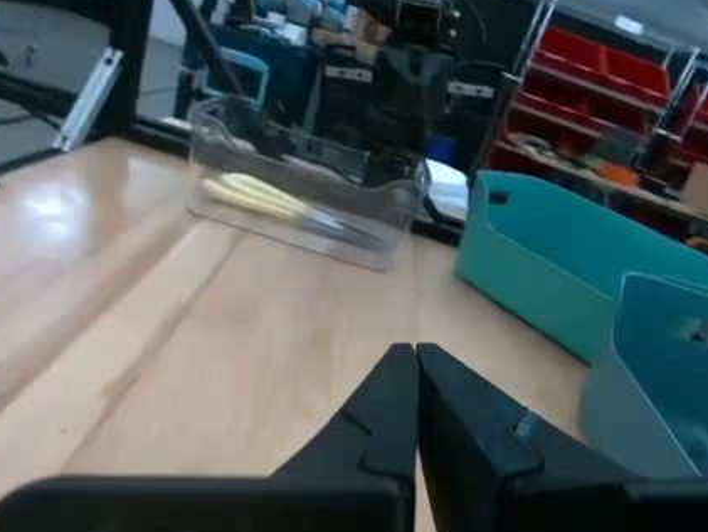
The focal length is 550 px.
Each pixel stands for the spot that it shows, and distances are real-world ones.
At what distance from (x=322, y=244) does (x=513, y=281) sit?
0.668 ft

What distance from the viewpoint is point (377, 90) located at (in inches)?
21.52

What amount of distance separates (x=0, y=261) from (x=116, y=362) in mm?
134

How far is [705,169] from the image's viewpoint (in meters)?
2.695

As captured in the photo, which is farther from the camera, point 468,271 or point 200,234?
point 468,271

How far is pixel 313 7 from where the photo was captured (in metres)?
2.507

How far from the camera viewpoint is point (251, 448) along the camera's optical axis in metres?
0.300

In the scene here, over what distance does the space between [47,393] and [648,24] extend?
196.00 inches

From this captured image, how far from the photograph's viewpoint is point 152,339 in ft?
1.180

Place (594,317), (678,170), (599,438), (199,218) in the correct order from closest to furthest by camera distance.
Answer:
1. (599,438)
2. (594,317)
3. (199,218)
4. (678,170)

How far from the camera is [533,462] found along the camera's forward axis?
2.37 inches

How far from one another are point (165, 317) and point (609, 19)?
4.623 meters

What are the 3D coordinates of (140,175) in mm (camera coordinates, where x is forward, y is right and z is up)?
(610, -239, 101)

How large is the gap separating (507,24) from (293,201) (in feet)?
13.017

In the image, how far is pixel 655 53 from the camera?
3723mm

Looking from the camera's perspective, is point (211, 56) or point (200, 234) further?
point (211, 56)

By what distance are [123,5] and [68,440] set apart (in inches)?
21.86

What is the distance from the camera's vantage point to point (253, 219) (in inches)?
22.19

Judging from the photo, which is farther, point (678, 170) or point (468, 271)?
point (678, 170)

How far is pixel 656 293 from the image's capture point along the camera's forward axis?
0.430 metres

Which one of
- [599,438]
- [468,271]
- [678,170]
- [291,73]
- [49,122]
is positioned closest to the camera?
[599,438]

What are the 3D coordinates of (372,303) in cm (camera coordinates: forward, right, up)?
(50.7, 1.7, -3.5)

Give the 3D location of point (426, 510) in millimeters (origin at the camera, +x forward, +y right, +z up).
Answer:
(299, 40, -136)
